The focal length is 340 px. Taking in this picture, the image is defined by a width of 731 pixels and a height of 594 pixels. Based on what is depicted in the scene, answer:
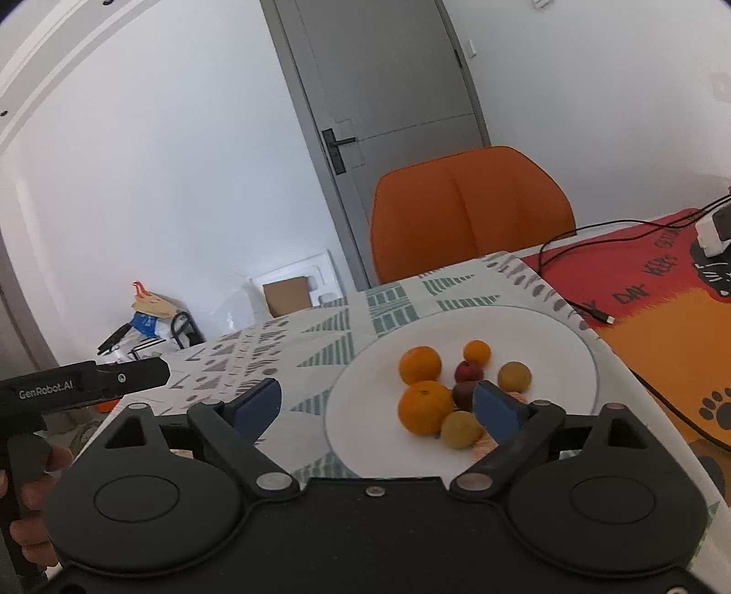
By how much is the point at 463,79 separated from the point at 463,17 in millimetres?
344

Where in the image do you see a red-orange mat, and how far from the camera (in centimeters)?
[663, 310], 26.8 centimeters

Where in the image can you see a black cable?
[600,315]

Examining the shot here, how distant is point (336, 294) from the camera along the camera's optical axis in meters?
1.783

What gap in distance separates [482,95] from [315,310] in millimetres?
1459

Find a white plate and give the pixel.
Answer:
(357, 411)

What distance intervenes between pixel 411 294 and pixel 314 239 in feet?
4.288

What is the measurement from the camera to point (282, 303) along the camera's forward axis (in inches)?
69.08

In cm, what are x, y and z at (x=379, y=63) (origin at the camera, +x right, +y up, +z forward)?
(1.8, 116.1, 136.5)

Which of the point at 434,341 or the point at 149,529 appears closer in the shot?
the point at 149,529

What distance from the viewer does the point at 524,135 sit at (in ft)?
3.847

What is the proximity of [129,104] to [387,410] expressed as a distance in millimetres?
2128

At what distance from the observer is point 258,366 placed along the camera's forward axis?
1.374ft

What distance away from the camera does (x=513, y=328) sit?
0.287m

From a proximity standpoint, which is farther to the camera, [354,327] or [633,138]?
[633,138]

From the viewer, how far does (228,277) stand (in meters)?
1.751

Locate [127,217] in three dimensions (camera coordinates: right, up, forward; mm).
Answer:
(-1448, 494, 1563)

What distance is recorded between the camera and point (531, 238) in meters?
0.712

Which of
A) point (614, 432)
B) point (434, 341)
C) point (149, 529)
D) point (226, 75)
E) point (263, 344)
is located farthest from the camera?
point (226, 75)

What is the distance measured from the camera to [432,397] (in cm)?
23.4
